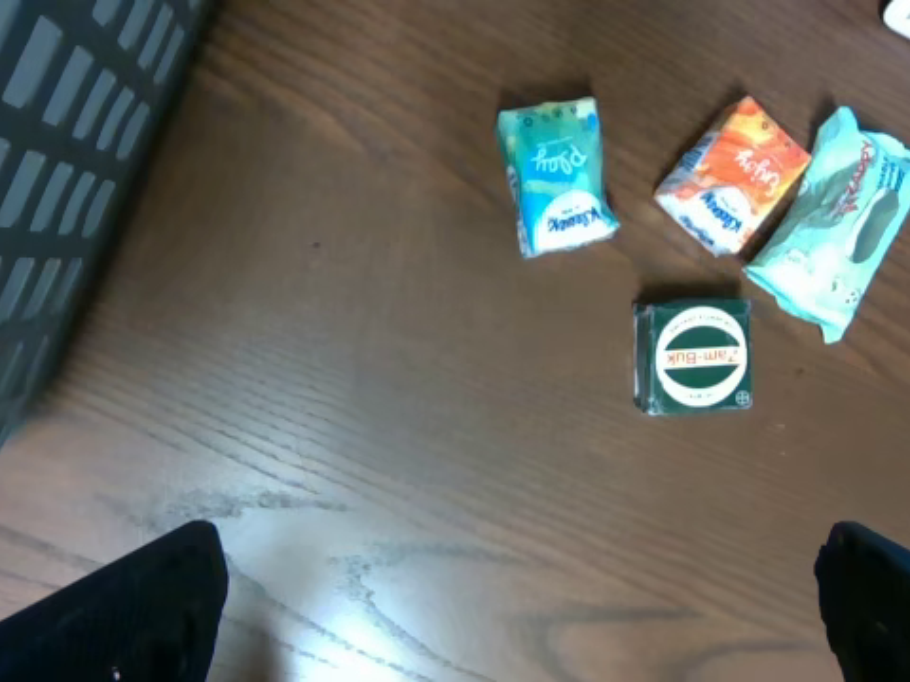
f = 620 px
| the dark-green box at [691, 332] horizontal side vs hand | Right |
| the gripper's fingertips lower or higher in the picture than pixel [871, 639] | Higher |
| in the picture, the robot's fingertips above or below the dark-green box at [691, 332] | Below |
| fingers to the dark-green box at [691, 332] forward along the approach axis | 9.3in |
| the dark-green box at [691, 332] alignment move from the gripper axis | Right 3.8in and down 2.9in |
